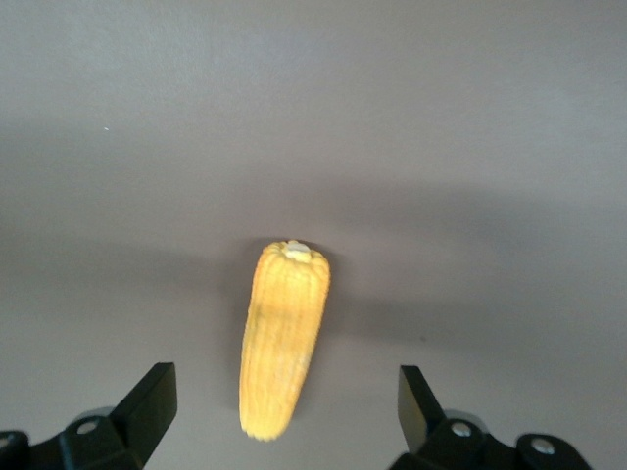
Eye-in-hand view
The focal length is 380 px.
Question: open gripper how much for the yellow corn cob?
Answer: The width of the yellow corn cob is 5.0 cm.

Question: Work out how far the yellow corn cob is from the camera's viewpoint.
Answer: Measured from the camera, the yellow corn cob is 24.8 cm away.

